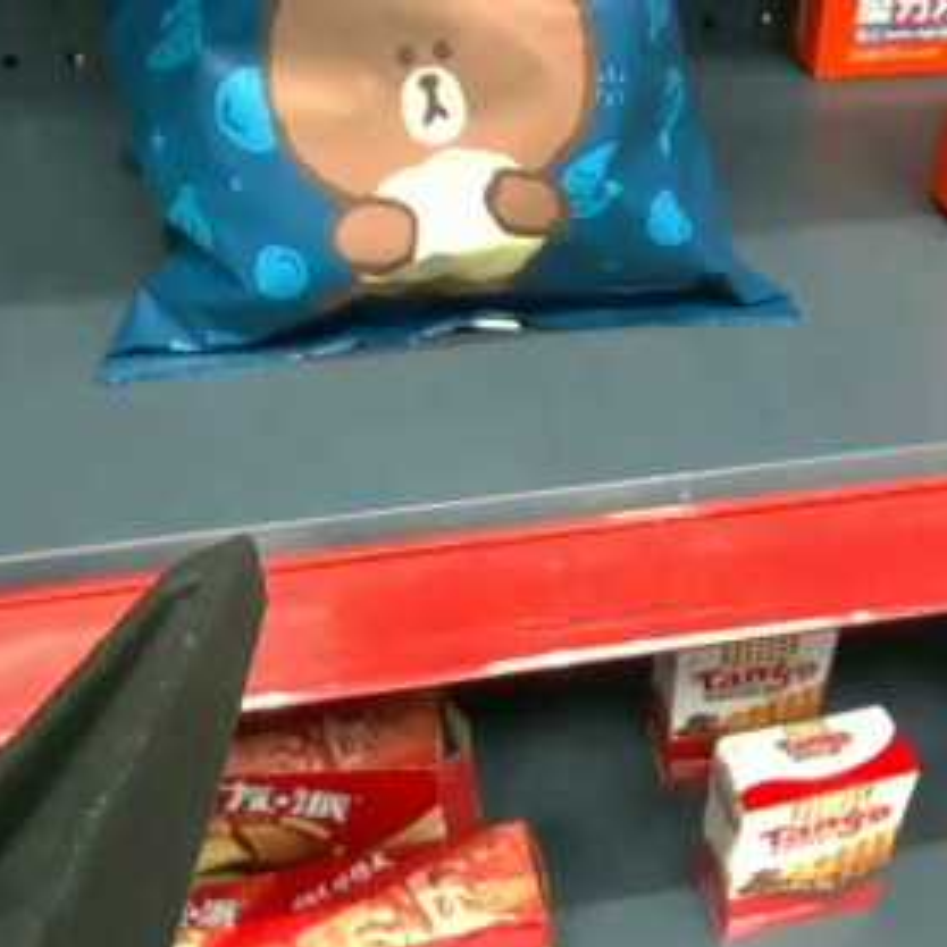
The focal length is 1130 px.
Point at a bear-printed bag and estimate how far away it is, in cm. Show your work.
Position in the image: (424, 158)
Opposite edges: (154, 190), (717, 190)
Span in pixels = 717 − 154 = 563 px
Real span ≈ 16.8 cm
Depth = focal length × real span ÷ span in pixels = 1130 × 16.8 ÷ 563 = 33.7 cm
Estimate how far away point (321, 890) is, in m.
0.57
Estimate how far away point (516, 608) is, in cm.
33.1
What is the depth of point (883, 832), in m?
0.63
